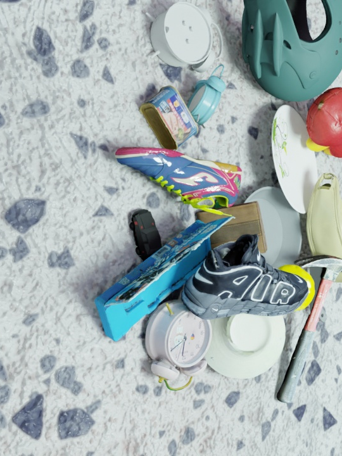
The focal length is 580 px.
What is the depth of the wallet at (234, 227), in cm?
108.7
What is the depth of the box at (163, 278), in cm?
96.2
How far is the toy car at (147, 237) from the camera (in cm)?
99.5
